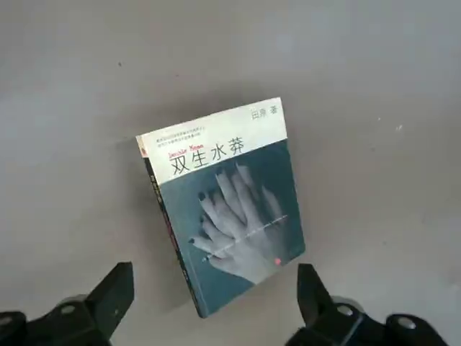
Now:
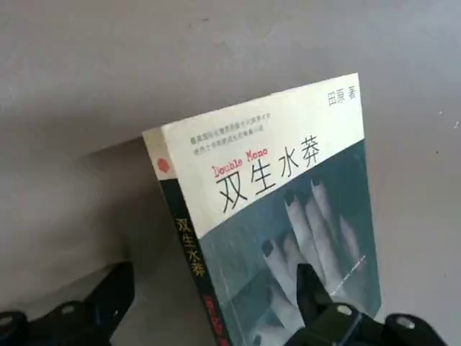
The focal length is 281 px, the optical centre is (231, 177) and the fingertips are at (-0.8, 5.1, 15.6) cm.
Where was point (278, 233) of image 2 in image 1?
[209, 189]
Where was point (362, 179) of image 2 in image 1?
[285, 165]
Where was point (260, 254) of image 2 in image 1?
[196, 198]
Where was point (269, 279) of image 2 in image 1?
[202, 212]
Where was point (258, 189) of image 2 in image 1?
[196, 165]
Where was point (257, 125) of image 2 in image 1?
[196, 132]
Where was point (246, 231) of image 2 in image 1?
[188, 185]
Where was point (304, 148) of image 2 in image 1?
[231, 144]
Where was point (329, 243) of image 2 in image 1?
[251, 201]
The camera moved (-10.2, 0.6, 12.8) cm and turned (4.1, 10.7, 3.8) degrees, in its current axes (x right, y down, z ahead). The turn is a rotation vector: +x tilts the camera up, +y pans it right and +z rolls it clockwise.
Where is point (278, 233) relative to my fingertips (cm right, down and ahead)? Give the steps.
Same point in image 1: (209, 189)
Lens distortion: small
With the camera's turn undone = (209, 189) rotated by (-4.1, -10.7, -3.8) degrees = (156, 213)
Shift in x = 156 - 278 = -122 px
Pixels from centre = 156 - 231 = -75 px
Depth = (focal length * move right - pixels from centre * move ahead) / shift = (281 * (-10.2) - (-75) * 12.8) / (-122) = (-2866.2 - (-960)) / (-122) = -1906.2 / (-122) = 15.6 cm
Right of the camera = (x - centre x) * depth / focal length = (278 - 231) * 15.6 / 281 = 2.6 cm
Down from the camera = (y - centre y) * depth / focal length = (233 - 177) * 15.6 / 281 = 3.1 cm
From the fingertips = (right, down, depth) - fingertips = (2.6, 3.1, 15.6) - (-0.8, 5.1, 15.6) = (3.4, -2.0, 0.0) cm
Would closing now pinch that exact spot? no
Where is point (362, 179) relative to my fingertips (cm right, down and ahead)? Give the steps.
Same point in image 1: (285, 165)
Lens distortion: small
With the camera's turn undone = (285, 165) rotated by (-4.1, -10.7, -3.8) degrees = (232, 183)
Shift in x = 232 - 362 = -130 px
Pixels from centre = 232 - 231 = 1 px
Depth = (focal length * move right - pixels from centre * move ahead) / shift = (281 * (-10.2) - 1 * 12.8) / (-130) = (-2866.2 - 12.8) / (-130) = -2879 / (-130) = 22.1 cm
Right of the camera = (x - centre x) * depth / focal length = (362 - 231) * 22.1 / 281 = 10.3 cm
Down from the camera = (y - centre y) * depth / focal length = (179 - 177) * 22.1 / 281 = 0.2 cm
From the fingertips = (right, down, depth) - fingertips = (10.3, 0.2, 22.1) - (-0.8, 5.1, 15.6) = (11.1, -4.9, 6.5) cm
Would closing now pinch that exact spot? no
